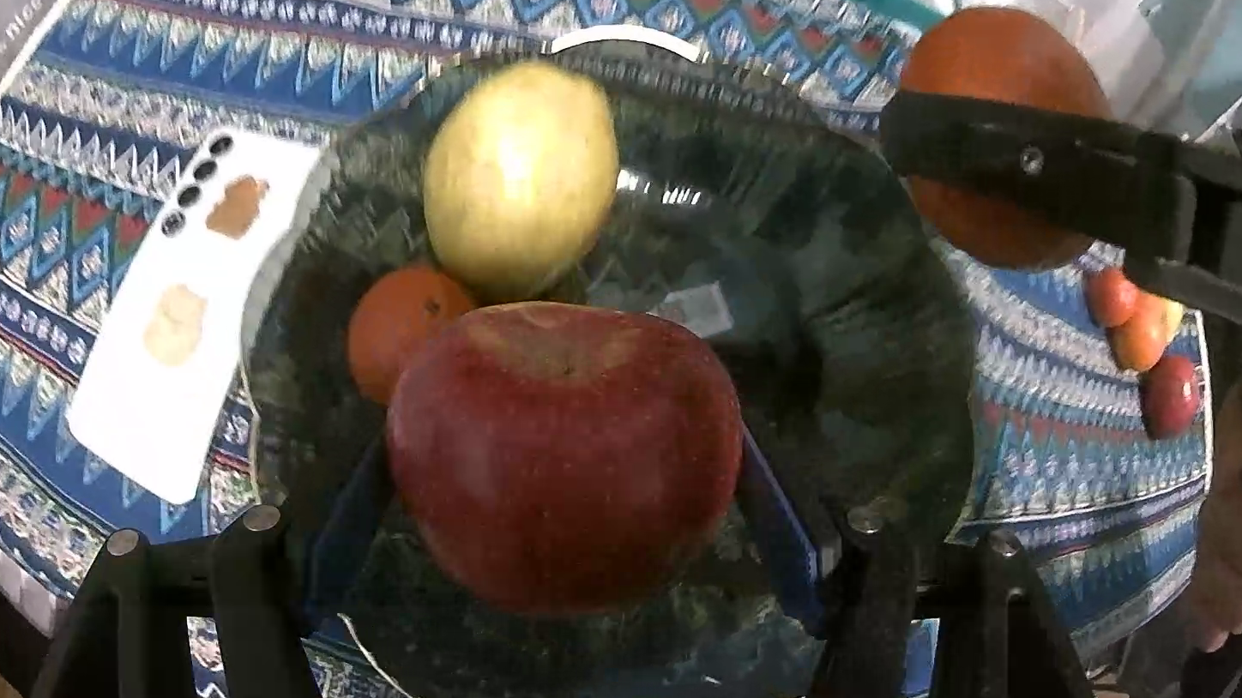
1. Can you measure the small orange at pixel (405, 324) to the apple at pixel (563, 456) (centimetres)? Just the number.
8.3
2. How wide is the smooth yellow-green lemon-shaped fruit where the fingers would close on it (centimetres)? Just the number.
8.0
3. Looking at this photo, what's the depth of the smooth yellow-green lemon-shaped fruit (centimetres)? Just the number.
15.1
